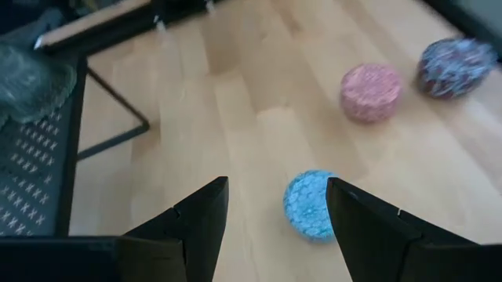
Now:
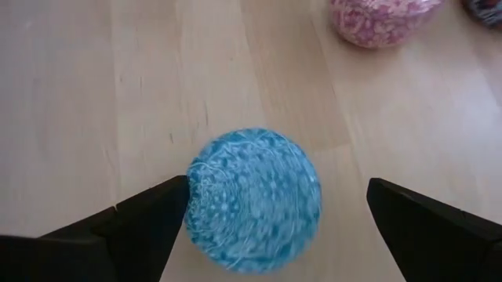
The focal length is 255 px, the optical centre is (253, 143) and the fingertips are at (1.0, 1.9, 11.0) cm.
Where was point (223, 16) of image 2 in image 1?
[284, 117]
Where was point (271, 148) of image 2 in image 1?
[323, 179]
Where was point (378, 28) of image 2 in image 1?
[369, 112]
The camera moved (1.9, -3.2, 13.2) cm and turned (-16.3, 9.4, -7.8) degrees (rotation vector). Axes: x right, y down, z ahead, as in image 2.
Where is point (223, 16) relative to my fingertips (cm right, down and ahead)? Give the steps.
Same point in image 1: (284, 117)
Lens distortion: small
Without the rotation = (284, 117) rotated by (16.3, -9.4, 7.8) degrees = (251, 42)
Shift in x = 251 − 223 = 28 px
Pixels from centre = 251 − 253 = -2 px
Depth = (focal length × move right − pixels from centre × move ahead) / shift = (255 × 1.9 − (-2) × 13.2) / 28 = (484.5 − (-26.4)) / 28 = 510.9 / 28 = 18.2 cm
Right of the camera = (x − centre x) × depth / focal length = (223 − 253) × 18.2 / 255 = -2.1 cm
Down from the camera = (y − centre y) × depth / focal length = (16 − 143) × 18.2 / 255 = -9.1 cm
Offset = (right, down, depth) − fingertips = (-2.1, -9.1, 18.2) − (1.0, 1.9, 11.0) = (-3.1, -11.0, 7.2) cm
Would closing now pinch that exact spot? no
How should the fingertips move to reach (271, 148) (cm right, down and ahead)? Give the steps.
Same point in image 1: (323, 179)
Lens distortion: small
Without the rotation = (323, 179) rotated by (16.3, -9.4, 7.8) degrees = (279, 112)
Shift in y = 112 − 148 = -36 px
Pixels from centre = 112 − 143 = -31 px
Depth = (focal length × move down − pixels from centre × move ahead) / shift = (255 × (-3.2) − (-31) × 13.2) / (-36) = (-816 − (-409.2)) / (-36) = -406.8 / (-36) = 11.3 cm
Right of the camera = (x − centre x) × depth / focal length = (271 − 253) × 11.3 / 255 = 0.8 cm
Down from the camera = (y − centre y) × depth / focal length = (148 − 143) × 11.3 / 255 = 0.2 cm
Offset = (right, down, depth) − fingertips = (0.8, 0.2, 11.3) − (1.0, 1.9, 11.0) = (-0.2, -1.7, 0.3) cm
Would closing now pinch that exact spot? maybe
